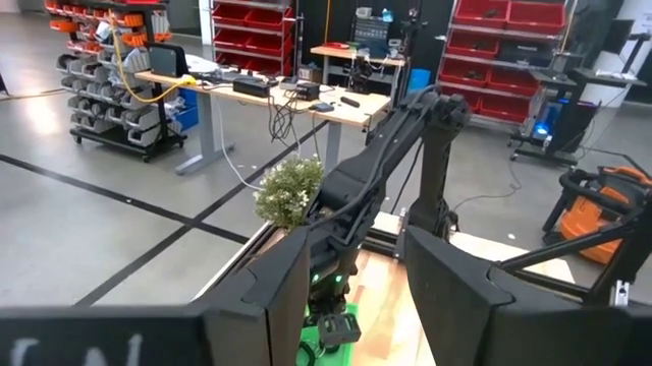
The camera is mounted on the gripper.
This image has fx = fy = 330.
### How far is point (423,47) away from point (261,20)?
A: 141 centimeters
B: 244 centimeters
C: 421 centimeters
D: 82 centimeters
B

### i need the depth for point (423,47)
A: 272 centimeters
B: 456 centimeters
B

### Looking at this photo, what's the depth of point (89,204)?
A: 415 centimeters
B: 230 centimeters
B

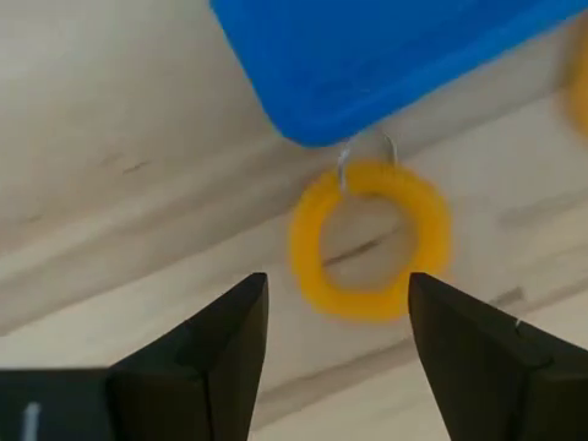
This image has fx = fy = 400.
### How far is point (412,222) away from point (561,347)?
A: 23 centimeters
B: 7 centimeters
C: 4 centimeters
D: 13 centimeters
B

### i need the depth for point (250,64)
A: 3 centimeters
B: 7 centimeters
B

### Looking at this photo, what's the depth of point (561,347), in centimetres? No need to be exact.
6 centimeters

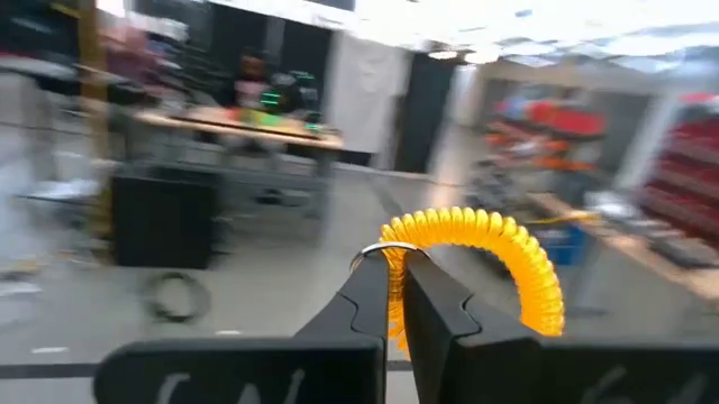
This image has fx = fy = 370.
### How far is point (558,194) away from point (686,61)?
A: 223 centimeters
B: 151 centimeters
A

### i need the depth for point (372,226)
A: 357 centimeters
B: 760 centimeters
A

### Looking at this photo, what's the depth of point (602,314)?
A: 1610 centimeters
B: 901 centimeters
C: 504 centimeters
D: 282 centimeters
D

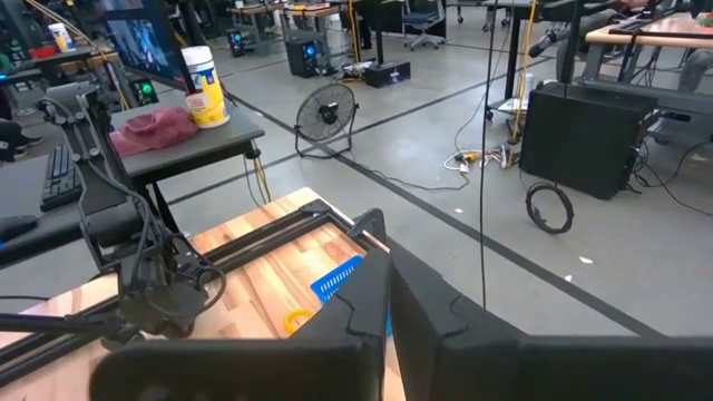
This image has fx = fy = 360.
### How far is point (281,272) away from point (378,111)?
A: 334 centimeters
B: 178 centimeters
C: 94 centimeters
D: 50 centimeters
A

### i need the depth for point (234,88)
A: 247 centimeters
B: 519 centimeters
B

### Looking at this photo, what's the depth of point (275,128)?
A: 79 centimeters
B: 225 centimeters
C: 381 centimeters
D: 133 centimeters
C

